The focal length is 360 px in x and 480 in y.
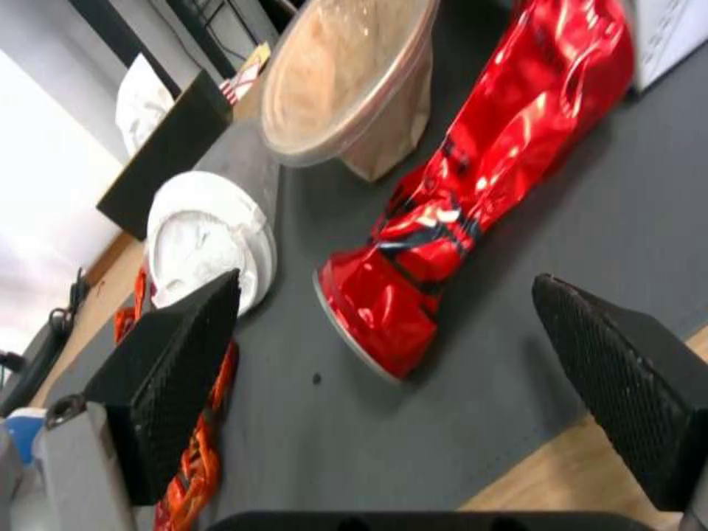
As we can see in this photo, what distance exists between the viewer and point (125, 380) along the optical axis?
0.239 feet

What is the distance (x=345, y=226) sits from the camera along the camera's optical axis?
10.13 inches

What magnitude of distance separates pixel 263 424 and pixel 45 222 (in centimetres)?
67.5

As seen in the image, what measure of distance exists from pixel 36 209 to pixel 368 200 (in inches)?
26.93

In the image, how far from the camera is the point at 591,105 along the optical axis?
0.444 feet

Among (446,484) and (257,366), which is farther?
(257,366)

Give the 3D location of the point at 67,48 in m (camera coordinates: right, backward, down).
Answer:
(-0.546, -0.671, -0.310)

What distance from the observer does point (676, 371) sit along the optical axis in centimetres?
7.3

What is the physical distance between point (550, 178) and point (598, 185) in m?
0.02

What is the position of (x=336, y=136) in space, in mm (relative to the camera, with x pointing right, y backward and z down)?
(-10, -179, -49)

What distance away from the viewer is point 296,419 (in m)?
0.20

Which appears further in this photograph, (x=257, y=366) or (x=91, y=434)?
(x=257, y=366)

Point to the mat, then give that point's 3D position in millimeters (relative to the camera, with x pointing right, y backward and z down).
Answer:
(589, 222), at (96, -147, -14)

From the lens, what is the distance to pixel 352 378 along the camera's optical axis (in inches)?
7.48

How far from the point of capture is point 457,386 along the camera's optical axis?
0.15 metres

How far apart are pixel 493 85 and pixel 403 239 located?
5.7 centimetres

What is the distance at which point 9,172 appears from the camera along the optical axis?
58.7 centimetres

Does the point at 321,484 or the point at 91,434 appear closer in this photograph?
the point at 91,434

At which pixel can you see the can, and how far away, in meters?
(472, 191), 0.135 meters
